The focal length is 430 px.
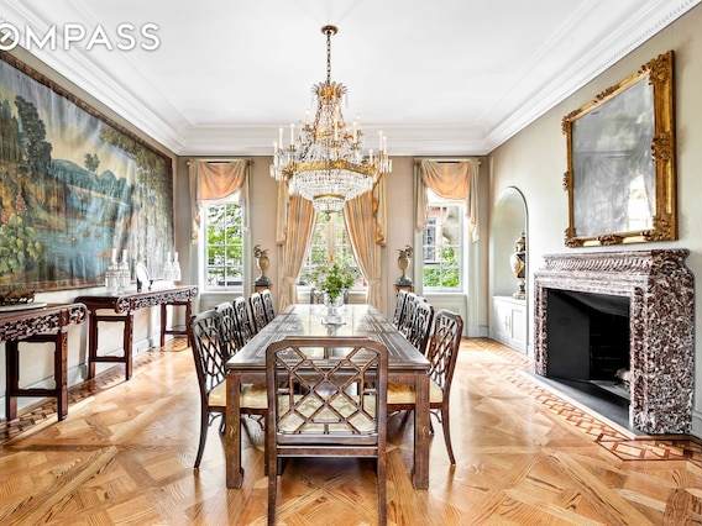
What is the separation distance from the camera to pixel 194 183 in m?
6.99

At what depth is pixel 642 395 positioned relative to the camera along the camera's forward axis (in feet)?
10.7

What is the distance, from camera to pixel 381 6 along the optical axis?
3.63m

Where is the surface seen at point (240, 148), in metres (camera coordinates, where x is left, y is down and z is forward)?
(1.82, -1.87, 6.95)

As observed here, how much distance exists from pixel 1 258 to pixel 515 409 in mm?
4373

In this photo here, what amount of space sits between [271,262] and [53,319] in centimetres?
407

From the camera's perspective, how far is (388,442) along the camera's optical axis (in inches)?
118

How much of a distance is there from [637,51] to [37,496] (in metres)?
5.38

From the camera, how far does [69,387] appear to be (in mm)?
4184

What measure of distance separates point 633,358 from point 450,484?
1.93 meters

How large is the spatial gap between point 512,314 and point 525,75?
3.23 m

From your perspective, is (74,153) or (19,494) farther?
(74,153)

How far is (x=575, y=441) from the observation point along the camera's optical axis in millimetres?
3085

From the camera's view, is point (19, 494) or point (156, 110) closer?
point (19, 494)

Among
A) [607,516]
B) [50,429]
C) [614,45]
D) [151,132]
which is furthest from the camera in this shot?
[151,132]

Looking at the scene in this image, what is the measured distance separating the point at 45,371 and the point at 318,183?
306 centimetres

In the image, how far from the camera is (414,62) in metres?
4.66

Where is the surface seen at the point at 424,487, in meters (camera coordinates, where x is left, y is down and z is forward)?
(-0.40, 1.22, 2.36)

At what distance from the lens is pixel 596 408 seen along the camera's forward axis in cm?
375

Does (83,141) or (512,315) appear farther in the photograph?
(512,315)

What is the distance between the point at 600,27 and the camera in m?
3.85

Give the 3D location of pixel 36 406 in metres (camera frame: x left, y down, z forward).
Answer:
(2.73, 1.25, 3.61)

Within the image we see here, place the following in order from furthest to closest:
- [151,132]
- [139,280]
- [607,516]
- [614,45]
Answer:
[151,132] → [139,280] → [614,45] → [607,516]
